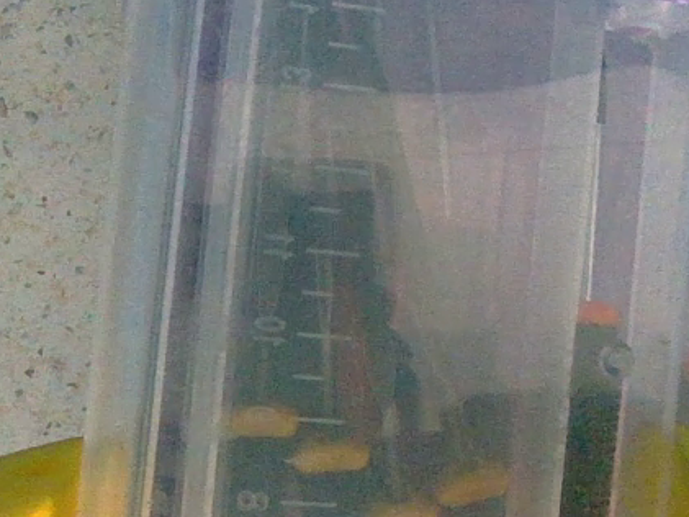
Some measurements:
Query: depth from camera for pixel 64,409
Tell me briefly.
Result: Pixel 64,409 appears at a camera distance of 7.7 inches.
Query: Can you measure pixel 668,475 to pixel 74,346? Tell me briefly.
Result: The straight-line distance between pixel 668,475 and pixel 74,346 is 6.6 inches.
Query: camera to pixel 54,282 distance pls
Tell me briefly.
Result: The camera sees pixel 54,282 at a depth of 7.6 inches.
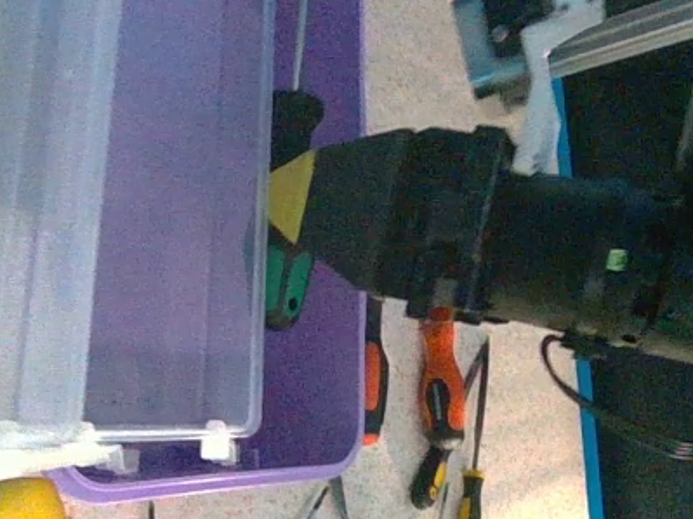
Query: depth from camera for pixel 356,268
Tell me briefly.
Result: Pixel 356,268 appears at a camera distance of 9.3 inches.
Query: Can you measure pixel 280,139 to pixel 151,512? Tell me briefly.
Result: The straight-line distance between pixel 280,139 and pixel 151,512 is 6.9 inches.
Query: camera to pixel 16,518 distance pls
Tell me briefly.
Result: The camera sees pixel 16,518 at a depth of 3.3 inches.
